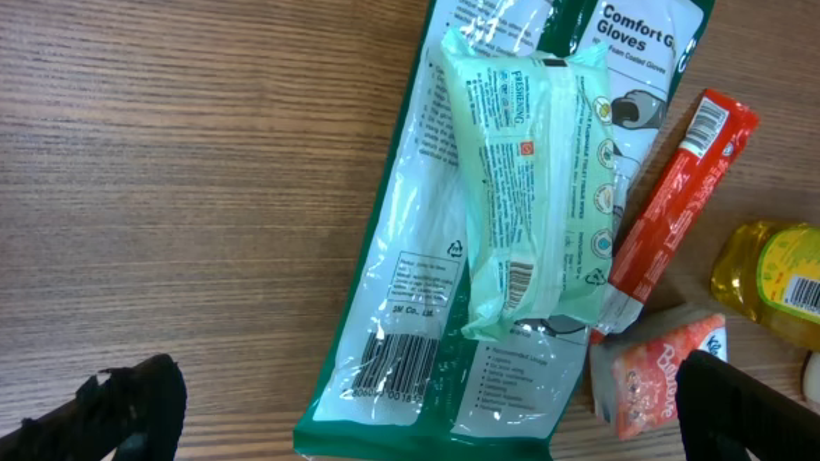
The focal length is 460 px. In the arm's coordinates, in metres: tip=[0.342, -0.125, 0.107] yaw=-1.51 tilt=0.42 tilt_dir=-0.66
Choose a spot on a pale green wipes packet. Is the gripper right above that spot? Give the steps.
Pale green wipes packet: pixel (531, 105)
Where the gripper would land: (371, 263)
Offset right in the image ≈ 0.060 m
Offset up in the image ≈ 0.066 m
Image right, in the arm's axes = (cos(yaw), sin(yaw)) = (cos(-1.51), sin(-1.51)) = (0.061, -0.998)
Image up, in the arm's axes = (-sin(yaw), cos(yaw)) = (0.998, 0.061)
Move = offset right * image right + offset up * image up = 0.060 * (0.061, -0.998) + 0.066 * (0.998, 0.061) = (0.070, -0.056) m
New position = tip + move = (0.342, -0.125) + (0.070, -0.056) = (0.412, -0.181) m
Length of the move = sqrt(0.070^2 + (-0.056)^2) = 0.090 m
Lined up (within 0.02 m)? 0.090 >= 0.02, so no
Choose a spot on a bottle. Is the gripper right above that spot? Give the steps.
Bottle: pixel (798, 275)
Where the gripper would land: (371, 263)
Offset right in the image ≈ 0.214 m
Offset up in the image ≈ -0.012 m
Image right, in the arm's axes = (cos(yaw), sin(yaw)) = (cos(-1.51), sin(-1.51)) = (0.061, -0.998)
Image up, in the arm's axes = (-sin(yaw), cos(yaw)) = (0.998, 0.061)
Move = offset right * image right + offset up * image up = 0.214 * (0.061, -0.998) + (-0.012) * (0.998, 0.061) = (0.001, -0.214) m
New position = tip + move = (0.342, -0.125) + (0.001, -0.214) = (0.343, -0.339) m
Length of the move = sqrt(0.001^2 + (-0.214)^2) = 0.214 m
Lined up (within 0.02 m)? 0.214 >= 0.02, so no
